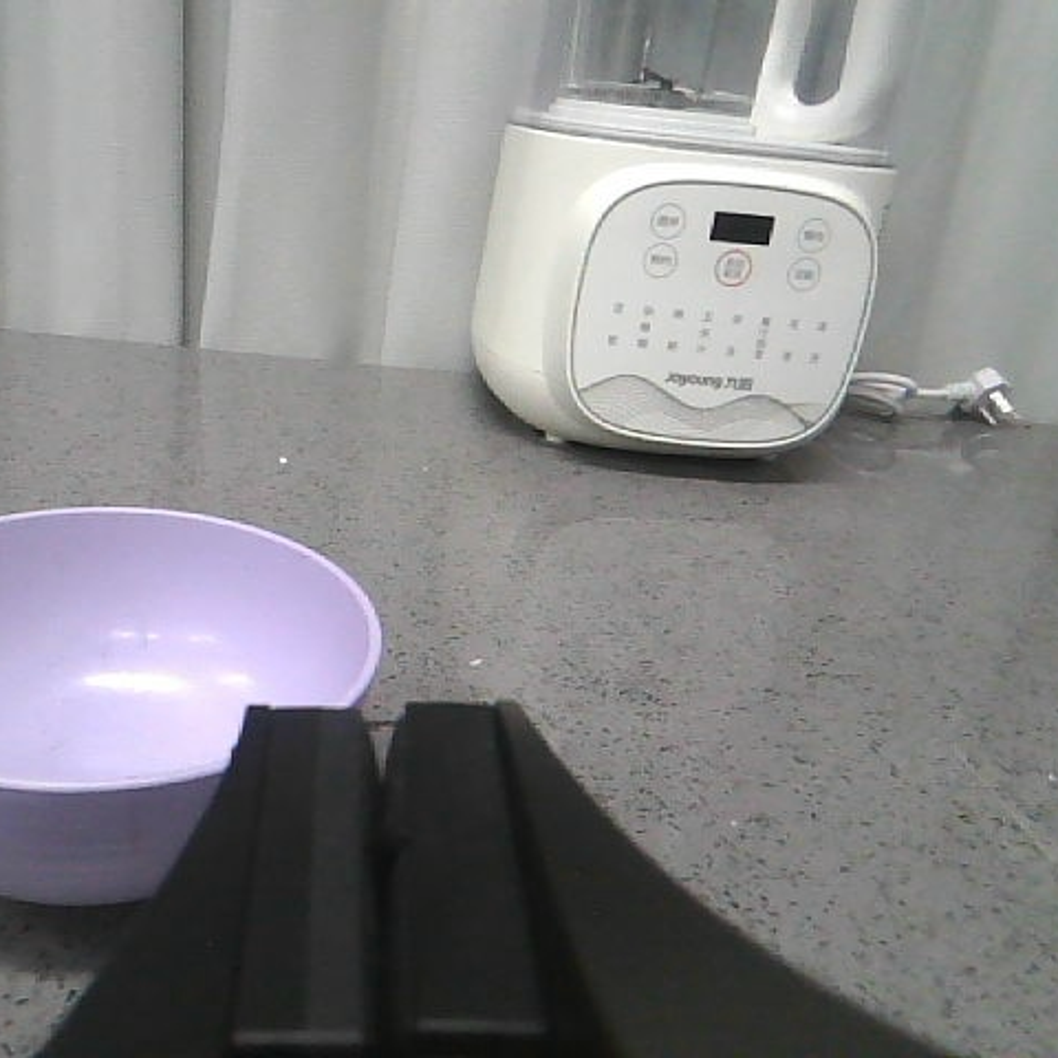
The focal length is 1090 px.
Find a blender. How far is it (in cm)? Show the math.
Position in the image: (693, 188)
Edges: (497, 184), (877, 241)
Apparent size = sqrt((877 - 497)**2 + (241 - 184)**2) = 384 px
Actual size ~ 20.3 cm
Distance from the camera = focal length * actual size / apparent size = 1090 * 20.3 / 384 = 57.6 cm
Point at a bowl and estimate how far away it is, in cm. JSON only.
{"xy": [31, 684], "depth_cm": 31.0}
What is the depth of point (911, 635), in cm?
44.0
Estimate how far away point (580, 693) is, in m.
0.374
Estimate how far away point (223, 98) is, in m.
0.705
